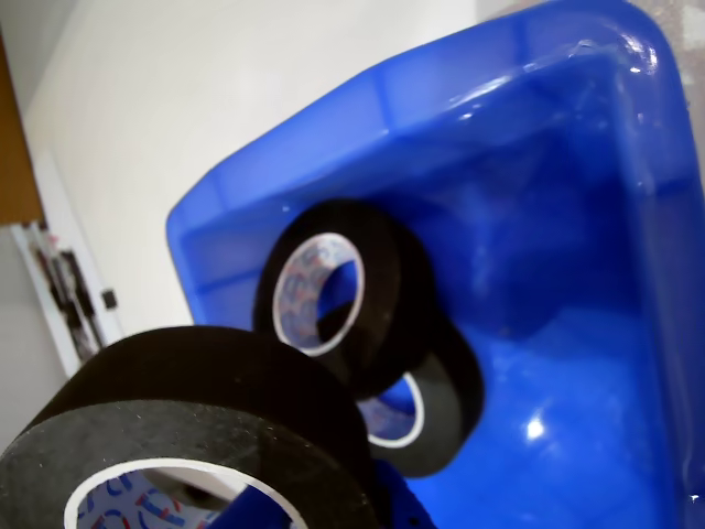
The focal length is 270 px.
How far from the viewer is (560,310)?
11.1cm

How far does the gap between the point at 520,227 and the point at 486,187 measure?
0.069ft

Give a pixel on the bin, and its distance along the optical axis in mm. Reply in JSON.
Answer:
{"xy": [573, 164], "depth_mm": 94}

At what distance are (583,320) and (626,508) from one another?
10.0cm

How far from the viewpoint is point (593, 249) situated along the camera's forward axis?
0.099 m

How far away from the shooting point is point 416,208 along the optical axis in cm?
12.8

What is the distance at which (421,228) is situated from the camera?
0.425ft

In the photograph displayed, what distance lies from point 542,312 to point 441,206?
0.062 metres

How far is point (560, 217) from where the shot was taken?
101 millimetres

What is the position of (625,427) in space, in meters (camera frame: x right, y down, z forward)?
(0.118, 0.068, 0.112)

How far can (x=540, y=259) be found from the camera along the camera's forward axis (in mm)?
109

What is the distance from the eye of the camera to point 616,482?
120mm

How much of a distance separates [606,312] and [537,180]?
2.26 inches

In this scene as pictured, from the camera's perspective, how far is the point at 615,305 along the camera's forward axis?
0.332 ft

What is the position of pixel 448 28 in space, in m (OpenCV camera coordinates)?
(0.040, -0.090, 0.102)
